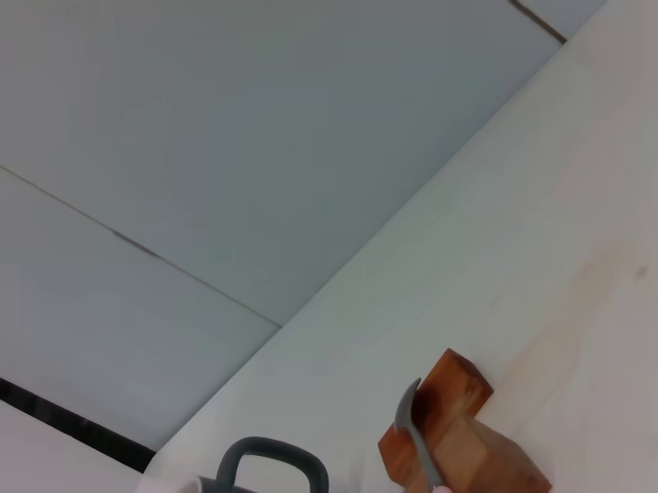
Between the spot at (548, 289) and the spot at (536, 89), which is further from where the shot was taken?
The spot at (536, 89)
What depth does the camera see the spot at (49, 33) at? Use cm.
51 centimetres
Need the closer of the spot at (22, 169) and the spot at (411, 288) to the camera.
The spot at (411, 288)
Find the real distance, not the image one, between the spot at (411, 288) and the spot at (22, 169). Use cm.
41 centimetres
Camera distance of the spot at (551, 374)? Use cm.
25 centimetres
Report the point-to-point distance between the spot at (536, 89) and the spot at (49, 33). Use cm.
38 centimetres
I want to know how far the spot at (169, 350) is from the camera. Use cm.
76 centimetres
